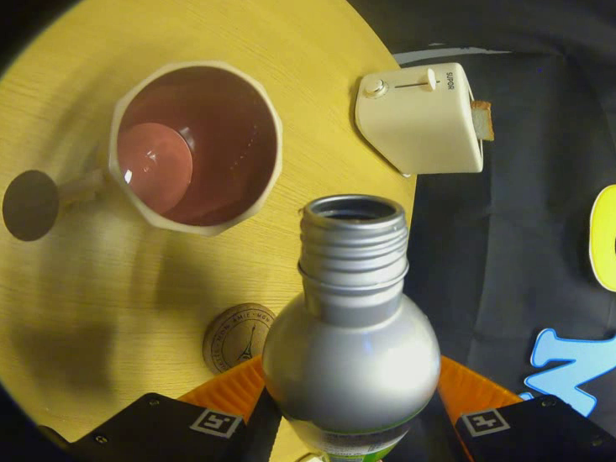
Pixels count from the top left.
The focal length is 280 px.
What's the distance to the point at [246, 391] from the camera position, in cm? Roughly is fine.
9

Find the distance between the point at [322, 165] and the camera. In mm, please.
354

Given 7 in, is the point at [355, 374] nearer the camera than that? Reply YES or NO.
YES

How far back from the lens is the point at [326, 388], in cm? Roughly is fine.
7

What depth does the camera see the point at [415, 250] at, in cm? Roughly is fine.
61

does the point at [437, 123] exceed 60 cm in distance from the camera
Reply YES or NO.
NO

